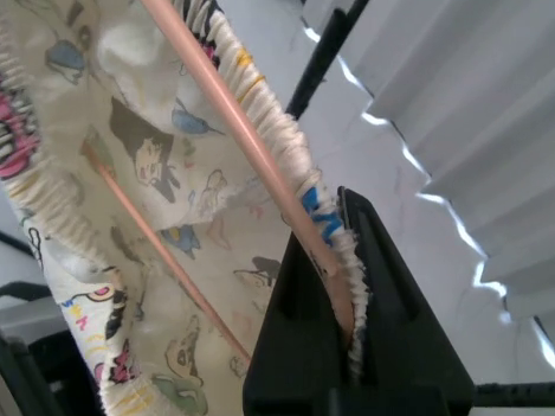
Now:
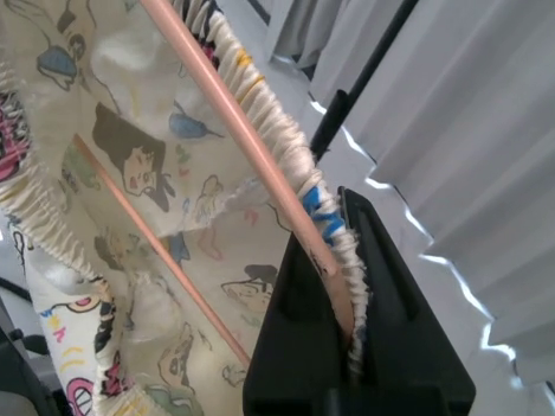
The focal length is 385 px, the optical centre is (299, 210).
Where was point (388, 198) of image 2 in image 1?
[385, 134]
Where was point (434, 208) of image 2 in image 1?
[433, 145]
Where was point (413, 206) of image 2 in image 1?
[411, 143]
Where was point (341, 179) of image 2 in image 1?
[338, 115]
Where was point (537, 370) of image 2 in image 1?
[527, 306]
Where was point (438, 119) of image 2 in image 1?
[442, 47]
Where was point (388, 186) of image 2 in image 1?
[385, 122]
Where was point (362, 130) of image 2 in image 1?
[359, 61]
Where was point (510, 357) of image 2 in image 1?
[501, 293]
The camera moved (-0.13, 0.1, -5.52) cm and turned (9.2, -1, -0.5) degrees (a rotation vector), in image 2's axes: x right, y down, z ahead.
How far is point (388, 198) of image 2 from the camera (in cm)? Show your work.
Match in image 1: (385, 134)
Lens distortion: small
Without the rotation = (385, 134) rotated by (-9.2, 1, 0.5) degrees = (391, 197)
Disparity in x = 391 - 388 = 3 px, too small to triangulate
Depth ≈ 170.2 cm
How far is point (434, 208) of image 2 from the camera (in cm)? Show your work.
Match in image 1: (433, 145)
Lens distortion: small
Without the rotation = (433, 145) rotated by (-9.2, 1, 0.5) degrees = (439, 208)
Disparity in x = 439 - 434 = 5 px, too small to triangulate
Depth ≈ 156.9 cm
